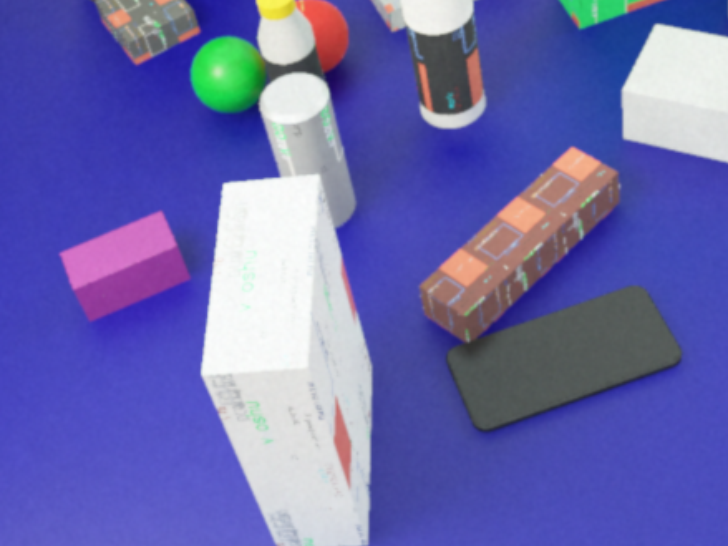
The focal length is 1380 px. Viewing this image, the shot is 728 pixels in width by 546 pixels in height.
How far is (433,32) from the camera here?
1102mm

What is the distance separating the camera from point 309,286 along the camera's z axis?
2.688 feet

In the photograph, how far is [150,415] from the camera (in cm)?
104.7

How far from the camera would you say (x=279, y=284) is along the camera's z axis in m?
0.824

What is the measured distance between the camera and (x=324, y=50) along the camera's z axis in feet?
3.981

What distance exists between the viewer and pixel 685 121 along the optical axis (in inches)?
43.22

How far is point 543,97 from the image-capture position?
119.1 centimetres
